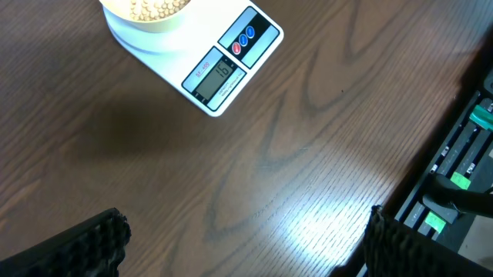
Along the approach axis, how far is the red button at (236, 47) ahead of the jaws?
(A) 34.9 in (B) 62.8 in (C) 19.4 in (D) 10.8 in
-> D
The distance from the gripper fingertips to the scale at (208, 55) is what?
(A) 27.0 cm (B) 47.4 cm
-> A
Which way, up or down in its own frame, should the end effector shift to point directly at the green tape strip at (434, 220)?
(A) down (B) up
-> A
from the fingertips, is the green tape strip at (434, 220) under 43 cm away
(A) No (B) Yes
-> B
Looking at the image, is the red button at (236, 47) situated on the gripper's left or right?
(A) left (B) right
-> A
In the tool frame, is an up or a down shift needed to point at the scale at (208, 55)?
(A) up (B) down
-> A
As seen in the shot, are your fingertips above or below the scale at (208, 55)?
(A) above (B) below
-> B
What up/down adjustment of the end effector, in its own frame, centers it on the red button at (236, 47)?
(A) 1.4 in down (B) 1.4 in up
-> B
